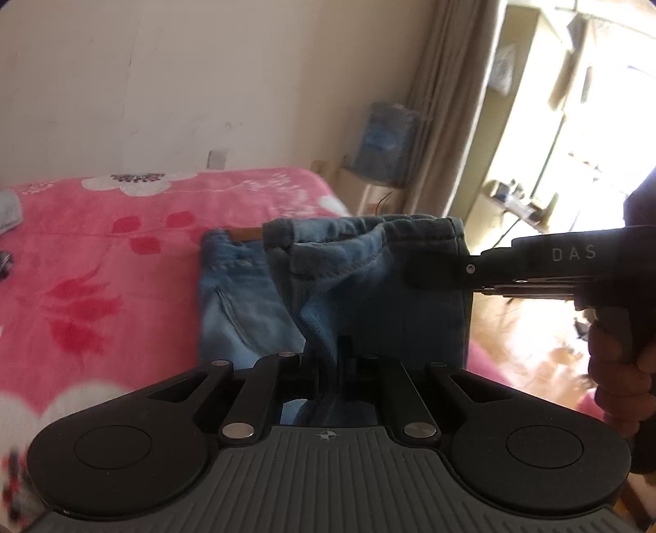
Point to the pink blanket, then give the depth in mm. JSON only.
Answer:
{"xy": [103, 267], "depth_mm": 303}

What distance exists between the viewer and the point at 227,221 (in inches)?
18.20

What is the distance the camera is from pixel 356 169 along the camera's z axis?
4.708 feet

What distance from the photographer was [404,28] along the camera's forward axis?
112.9cm

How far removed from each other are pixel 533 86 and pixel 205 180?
169.9cm

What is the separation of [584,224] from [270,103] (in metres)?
2.45

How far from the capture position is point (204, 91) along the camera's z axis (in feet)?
3.41

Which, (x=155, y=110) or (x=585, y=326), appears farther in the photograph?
(x=585, y=326)

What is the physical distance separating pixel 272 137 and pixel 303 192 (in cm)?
82.9

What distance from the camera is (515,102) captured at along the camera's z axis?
118.3cm

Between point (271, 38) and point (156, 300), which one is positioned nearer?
point (156, 300)

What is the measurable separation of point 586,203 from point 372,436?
276.7cm

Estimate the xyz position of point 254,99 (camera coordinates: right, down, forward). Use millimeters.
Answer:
(-319, -728, 1159)

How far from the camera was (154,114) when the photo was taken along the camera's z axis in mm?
992

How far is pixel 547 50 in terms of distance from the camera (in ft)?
3.37

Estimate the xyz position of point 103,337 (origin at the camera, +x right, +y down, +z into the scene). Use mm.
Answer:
(-216, 67, 231)

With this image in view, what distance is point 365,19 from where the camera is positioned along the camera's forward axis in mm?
1056

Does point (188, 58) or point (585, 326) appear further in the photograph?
point (585, 326)
